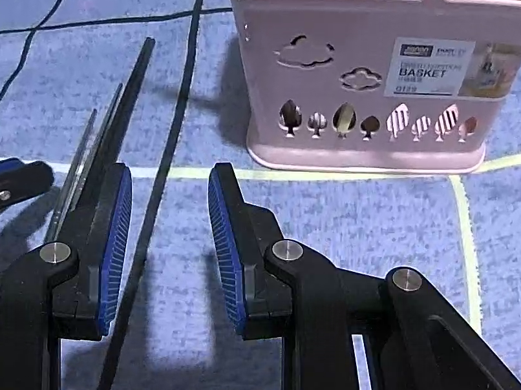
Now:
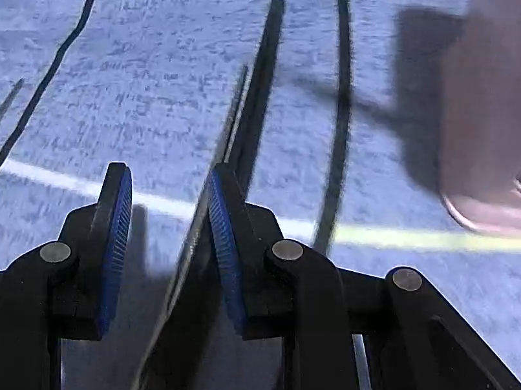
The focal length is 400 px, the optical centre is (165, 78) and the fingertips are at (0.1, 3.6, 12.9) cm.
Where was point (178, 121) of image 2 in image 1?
[79, 120]
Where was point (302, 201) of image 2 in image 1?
[150, 156]
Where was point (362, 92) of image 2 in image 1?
[196, 91]
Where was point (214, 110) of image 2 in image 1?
[101, 111]
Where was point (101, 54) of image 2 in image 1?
[32, 85]
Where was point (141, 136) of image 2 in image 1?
[56, 131]
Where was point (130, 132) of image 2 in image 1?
[49, 129]
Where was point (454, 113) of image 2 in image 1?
[254, 95]
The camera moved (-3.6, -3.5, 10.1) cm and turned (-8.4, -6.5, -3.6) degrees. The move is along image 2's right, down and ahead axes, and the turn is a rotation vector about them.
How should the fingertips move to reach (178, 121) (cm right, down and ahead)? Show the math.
Same point in image 1: (79, 120)
Lens distortion: small
Corrected for the turn = (79, 120) rotated by (8.4, 6.5, 3.6) degrees = (125, 57)
Disparity in y = 57 - 121 = -64 px
Pixels from centre = 57 - 78 = -21 px
Depth = (focal length * move down - pixels from centre * move ahead) / disparity = (400 * (-3.5) - (-21) * 10.1) / (-64) = (-1400 - (-212.1)) / (-64) = -1187.9 / (-64) = 18.6 cm
Right of the camera = (x - centre x) * depth / focal length = (178 - 165) * 18.6 / 400 = 0.6 cm
Down from the camera = (y - centre y) * depth / focal length = (121 - 78) * 18.6 / 400 = 2.0 cm
From the fingertips = (right, down, depth) - fingertips = (0.6, 2.0, 18.6) - (0.1, 3.6, 12.9) = (0.5, -1.6, 5.7) cm
Would the fingertips close on that exact spot? no
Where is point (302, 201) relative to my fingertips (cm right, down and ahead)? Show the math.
Same point in image 1: (150, 156)
Lens distortion: too large to triangulate
Estimated depth: about 14.0 cm
Right of the camera: about 5.2 cm
Down from the camera: about 4.6 cm
From the fingertips = (right, down, depth) - fingertips = (5.2, 4.6, 14.0) - (0.1, 3.6, 12.9) = (5.1, 1.0, 1.1) cm
Would the fingertips close on that exact spot? no
